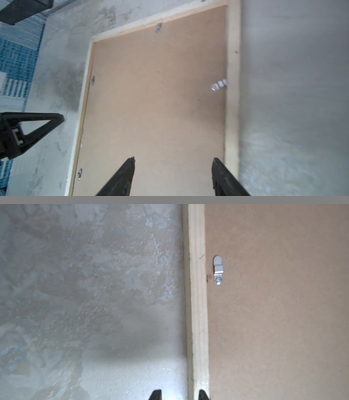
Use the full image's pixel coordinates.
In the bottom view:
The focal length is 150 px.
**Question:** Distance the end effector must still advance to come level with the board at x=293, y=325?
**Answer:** about 0.069 m

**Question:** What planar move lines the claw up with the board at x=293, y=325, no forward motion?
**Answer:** right by 0.123 m / up by 0.012 m

